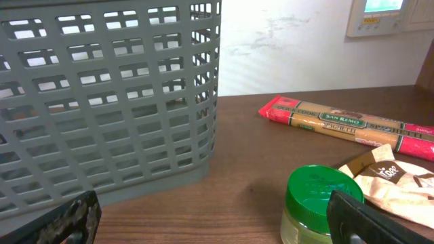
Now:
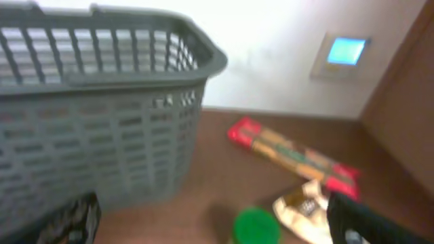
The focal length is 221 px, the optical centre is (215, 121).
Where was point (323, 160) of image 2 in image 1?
[388, 122]
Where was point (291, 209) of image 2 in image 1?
[363, 176]
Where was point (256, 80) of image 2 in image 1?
[283, 54]
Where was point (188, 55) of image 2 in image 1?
[199, 6]
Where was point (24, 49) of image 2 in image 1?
[32, 36]
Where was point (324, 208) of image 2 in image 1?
[412, 173]
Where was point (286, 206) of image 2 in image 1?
[354, 176]
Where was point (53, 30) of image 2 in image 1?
hidden
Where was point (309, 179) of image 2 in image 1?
[377, 146]
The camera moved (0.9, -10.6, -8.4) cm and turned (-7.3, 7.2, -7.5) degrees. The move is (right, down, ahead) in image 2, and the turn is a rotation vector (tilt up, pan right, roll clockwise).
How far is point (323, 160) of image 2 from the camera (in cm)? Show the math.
Same point in image 1: (388, 122)
Lens distortion: small
Corrected for the turn = (388, 122) rotated by (7.3, -7.2, 7.5) degrees = (348, 114)
Disparity in y = 114 - 160 = -46 px
Pixels from centre = 114 - 121 = -7 px
Depth = (focal length * move down - pixels from centre * move ahead) / disparity = (221 * (-10.6) - (-7) * (-8.4)) / (-46) = (-2342.6 - 58.8) / (-46) = -2401.4 / (-46) = 52.2 cm
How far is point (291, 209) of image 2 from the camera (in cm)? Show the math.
Same point in image 1: (363, 176)
Lens distortion: small
Corrected for the turn = (363, 176) rotated by (7.3, -7.2, 7.5) degrees = (317, 159)
Disparity in y = 159 - 209 = -50 px
Pixels from centre = 159 - 121 = 38 px
Depth = (focal length * move down - pixels from centre * move ahead) / disparity = (221 * (-10.6) - 38 * (-8.4)) / (-50) = (-2342.6 - (-319.2)) / (-50) = -2023.4 / (-50) = 40.5 cm
